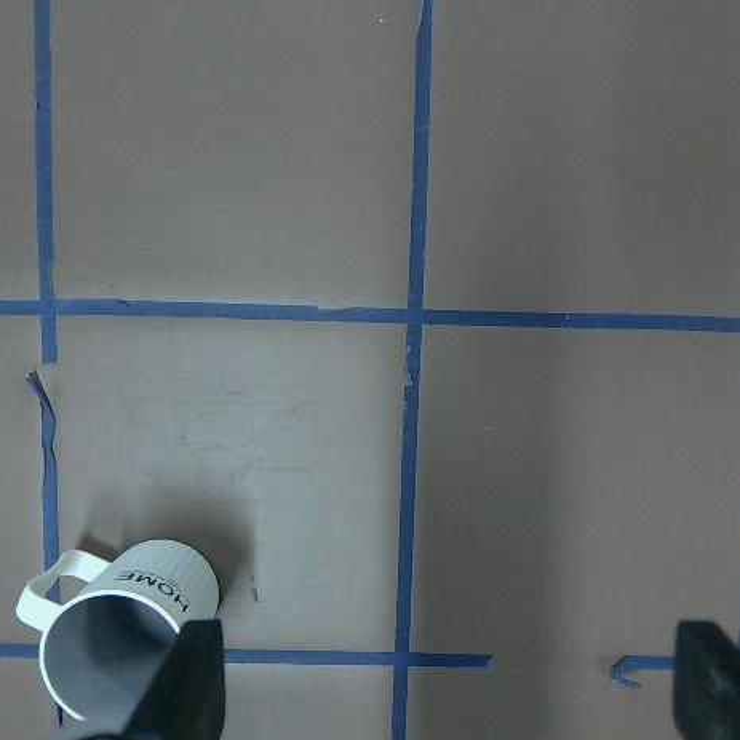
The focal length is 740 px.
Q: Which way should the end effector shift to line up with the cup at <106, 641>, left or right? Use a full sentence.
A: With respect to the fingers, the cup at <106, 641> is located on the left.
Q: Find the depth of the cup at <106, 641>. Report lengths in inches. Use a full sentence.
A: Relative to the camera, the cup at <106, 641> sits at a depth of 18.6 inches.
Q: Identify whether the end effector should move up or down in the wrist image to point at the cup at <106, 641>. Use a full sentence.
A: From the wrist cam's viewpoint, getting the tool on the cup at <106, 641> means going down.
